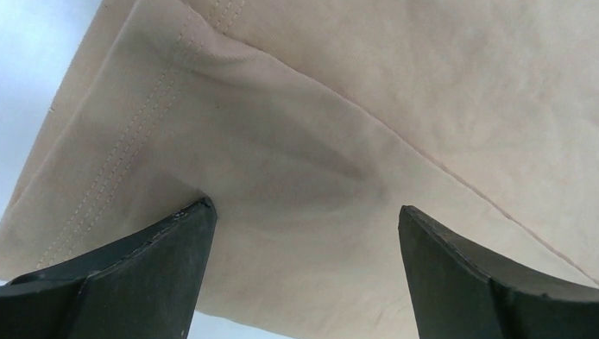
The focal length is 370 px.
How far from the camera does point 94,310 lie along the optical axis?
0.074 m

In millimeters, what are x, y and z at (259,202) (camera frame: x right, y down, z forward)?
(-16, 13, 154)

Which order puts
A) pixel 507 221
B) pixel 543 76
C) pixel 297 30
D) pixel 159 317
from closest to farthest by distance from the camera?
pixel 159 317, pixel 297 30, pixel 543 76, pixel 507 221

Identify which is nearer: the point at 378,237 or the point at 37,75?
the point at 37,75

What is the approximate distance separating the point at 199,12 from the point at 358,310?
0.159 m

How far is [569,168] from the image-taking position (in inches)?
7.43

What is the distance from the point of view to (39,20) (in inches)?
4.36

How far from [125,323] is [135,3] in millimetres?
89

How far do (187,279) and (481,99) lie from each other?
13.6 centimetres

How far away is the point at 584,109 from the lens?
171 mm

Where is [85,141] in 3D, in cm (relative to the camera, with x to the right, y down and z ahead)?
(-7.2, -0.9, 12.9)

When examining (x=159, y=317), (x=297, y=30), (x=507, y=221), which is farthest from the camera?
(x=507, y=221)

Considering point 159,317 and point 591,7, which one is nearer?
point 159,317

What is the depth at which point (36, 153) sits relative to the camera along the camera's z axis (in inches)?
5.09

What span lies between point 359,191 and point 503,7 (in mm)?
92

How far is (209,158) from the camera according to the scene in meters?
0.141

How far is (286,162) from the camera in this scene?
0.148 m

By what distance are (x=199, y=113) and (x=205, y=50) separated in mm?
23

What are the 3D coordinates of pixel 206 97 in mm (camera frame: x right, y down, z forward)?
(-32, -25, 131)

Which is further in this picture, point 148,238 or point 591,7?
point 591,7

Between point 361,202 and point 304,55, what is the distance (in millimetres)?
70

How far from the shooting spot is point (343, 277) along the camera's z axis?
18.5 cm

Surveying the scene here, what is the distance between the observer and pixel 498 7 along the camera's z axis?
0.137 m
